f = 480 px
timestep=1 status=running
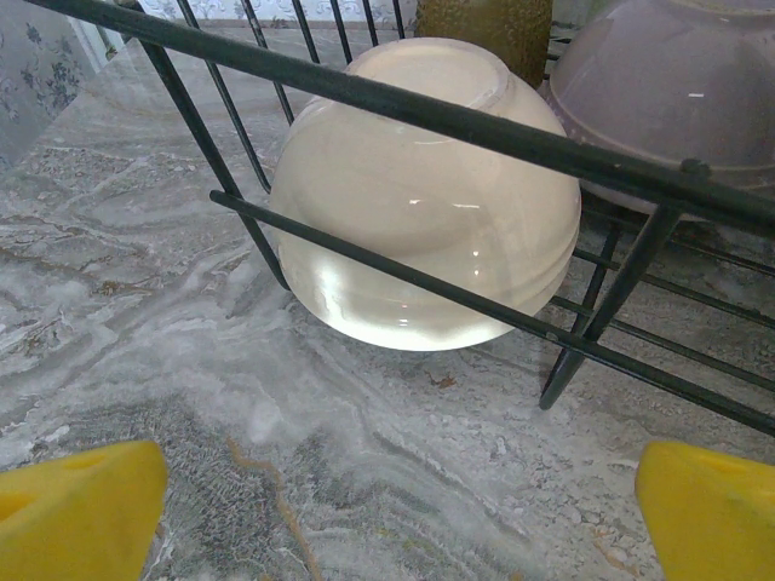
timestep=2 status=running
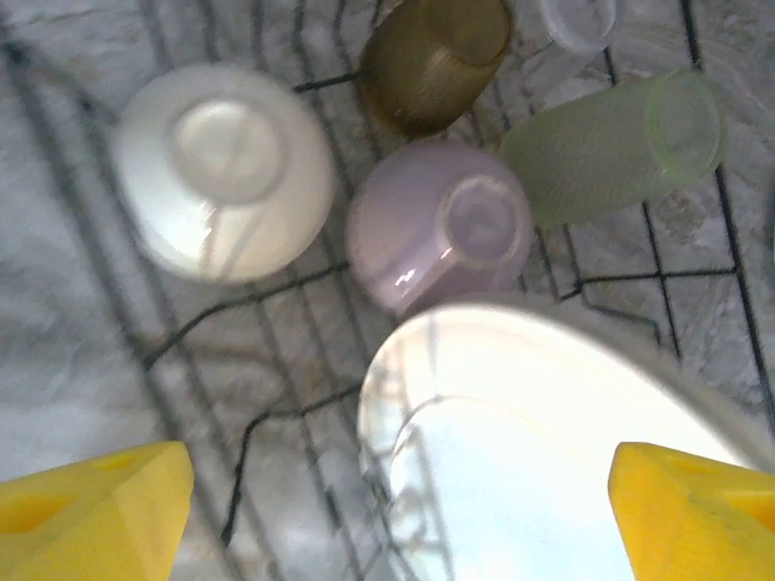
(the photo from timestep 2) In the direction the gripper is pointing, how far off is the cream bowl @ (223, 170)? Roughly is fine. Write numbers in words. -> One hundred forty-three millimetres
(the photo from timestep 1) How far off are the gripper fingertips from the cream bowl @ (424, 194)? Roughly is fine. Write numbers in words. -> Seventy-one millimetres
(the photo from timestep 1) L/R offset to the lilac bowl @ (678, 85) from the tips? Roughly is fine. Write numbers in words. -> One hundred millimetres to the right
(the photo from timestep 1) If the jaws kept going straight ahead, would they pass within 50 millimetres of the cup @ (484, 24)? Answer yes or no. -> No
